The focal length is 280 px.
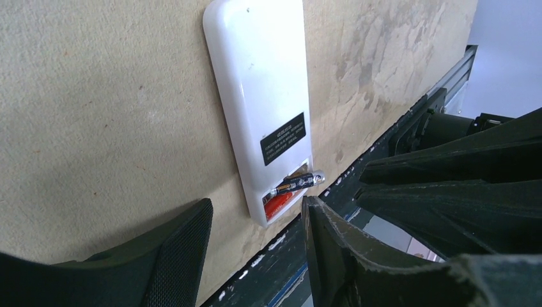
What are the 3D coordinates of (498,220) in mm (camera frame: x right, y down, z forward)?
(97, 28, 119)

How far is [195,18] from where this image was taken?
4.55 inches

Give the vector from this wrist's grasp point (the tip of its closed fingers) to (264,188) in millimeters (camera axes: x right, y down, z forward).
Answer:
(2, -5, 12)

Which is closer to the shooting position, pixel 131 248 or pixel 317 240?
pixel 131 248

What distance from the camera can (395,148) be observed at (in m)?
0.347

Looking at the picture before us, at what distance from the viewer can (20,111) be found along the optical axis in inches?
3.31

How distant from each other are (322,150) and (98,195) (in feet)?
0.543

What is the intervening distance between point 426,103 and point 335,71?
0.881 ft

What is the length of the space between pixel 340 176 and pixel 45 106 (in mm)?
235

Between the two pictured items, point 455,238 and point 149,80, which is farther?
point 455,238

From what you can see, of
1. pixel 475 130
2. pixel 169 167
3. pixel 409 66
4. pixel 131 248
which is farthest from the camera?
pixel 475 130

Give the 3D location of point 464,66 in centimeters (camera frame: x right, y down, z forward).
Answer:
(37.0, -17.4, 53.2)

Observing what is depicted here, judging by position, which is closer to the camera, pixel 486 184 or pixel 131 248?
pixel 131 248

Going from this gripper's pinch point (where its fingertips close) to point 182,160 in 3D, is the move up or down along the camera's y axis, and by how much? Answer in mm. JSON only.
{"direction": "up", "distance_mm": 22}

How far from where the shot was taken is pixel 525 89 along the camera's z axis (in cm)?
52.9

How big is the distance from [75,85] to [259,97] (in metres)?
0.073

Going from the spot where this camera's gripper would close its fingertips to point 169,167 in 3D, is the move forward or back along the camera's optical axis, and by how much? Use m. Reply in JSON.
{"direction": "back", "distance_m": 0.019}

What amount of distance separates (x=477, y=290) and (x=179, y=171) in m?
0.123

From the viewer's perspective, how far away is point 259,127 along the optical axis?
0.459ft

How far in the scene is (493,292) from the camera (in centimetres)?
3.1

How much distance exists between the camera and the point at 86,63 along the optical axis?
0.093 meters

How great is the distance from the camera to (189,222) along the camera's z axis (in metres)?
0.106

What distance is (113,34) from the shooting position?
96 millimetres

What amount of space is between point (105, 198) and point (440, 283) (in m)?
0.118

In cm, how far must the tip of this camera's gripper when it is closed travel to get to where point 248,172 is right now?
1.7

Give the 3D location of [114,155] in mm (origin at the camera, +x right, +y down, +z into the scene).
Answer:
(-64, 0, 109)

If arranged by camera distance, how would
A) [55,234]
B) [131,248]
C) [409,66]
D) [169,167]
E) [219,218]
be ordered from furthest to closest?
[409,66] > [219,218] > [169,167] > [55,234] > [131,248]
